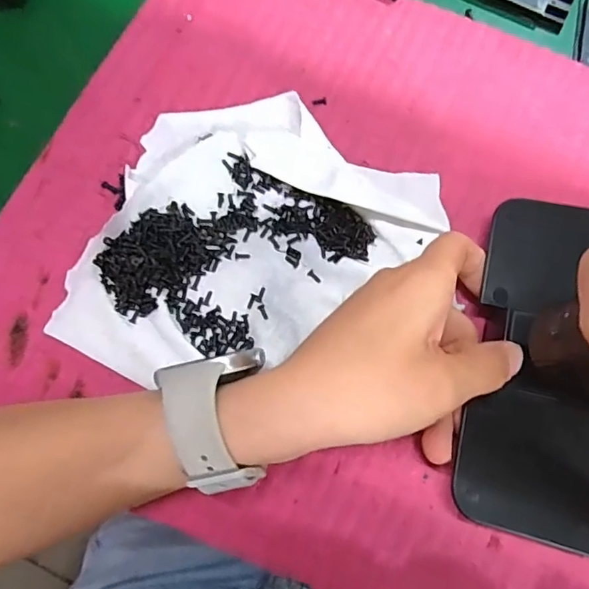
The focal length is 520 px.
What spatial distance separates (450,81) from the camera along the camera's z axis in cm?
30.1

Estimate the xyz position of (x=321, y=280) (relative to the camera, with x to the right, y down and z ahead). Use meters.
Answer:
(0.015, -0.008, 0.277)

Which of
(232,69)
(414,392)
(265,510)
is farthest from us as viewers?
(232,69)

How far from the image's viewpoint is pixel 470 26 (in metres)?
0.308

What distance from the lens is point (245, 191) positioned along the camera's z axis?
0.951ft

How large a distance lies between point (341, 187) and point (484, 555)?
0.634ft

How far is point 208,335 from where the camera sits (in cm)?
27.4

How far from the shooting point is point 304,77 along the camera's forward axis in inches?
12.03

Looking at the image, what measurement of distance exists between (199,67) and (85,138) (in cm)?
7.7

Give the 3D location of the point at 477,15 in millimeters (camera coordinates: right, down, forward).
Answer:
(113, -172, 313)

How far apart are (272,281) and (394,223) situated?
0.073 m

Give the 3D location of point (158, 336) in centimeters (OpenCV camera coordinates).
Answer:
(-6.9, 2.1, 27.7)

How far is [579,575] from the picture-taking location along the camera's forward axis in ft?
0.782

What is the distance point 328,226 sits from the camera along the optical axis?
0.279 meters

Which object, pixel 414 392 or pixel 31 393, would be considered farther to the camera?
pixel 31 393

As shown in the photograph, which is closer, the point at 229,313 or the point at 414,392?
the point at 414,392

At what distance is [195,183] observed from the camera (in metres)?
0.291

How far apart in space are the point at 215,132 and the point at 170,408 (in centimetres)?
16.1

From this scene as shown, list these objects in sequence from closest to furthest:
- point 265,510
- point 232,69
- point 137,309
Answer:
1. point 265,510
2. point 137,309
3. point 232,69

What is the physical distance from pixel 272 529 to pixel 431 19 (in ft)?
0.985

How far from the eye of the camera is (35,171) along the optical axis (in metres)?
0.302

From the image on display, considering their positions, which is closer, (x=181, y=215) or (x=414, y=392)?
(x=414, y=392)

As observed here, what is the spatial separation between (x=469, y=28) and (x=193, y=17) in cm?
16.6
